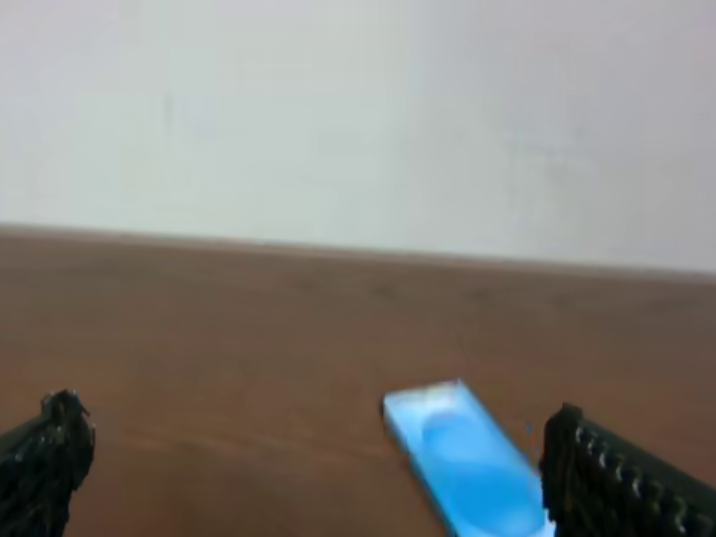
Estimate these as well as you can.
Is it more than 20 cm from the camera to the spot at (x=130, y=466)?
Yes.
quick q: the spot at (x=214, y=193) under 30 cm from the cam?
No.
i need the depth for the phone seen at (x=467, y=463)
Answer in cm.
32.7
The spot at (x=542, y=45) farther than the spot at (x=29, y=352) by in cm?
16.4
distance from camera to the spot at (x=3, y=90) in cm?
52.3
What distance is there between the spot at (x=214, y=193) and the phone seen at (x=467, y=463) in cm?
42.9
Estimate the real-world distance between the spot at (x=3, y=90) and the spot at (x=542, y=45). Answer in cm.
61.3
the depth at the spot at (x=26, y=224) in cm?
59.6
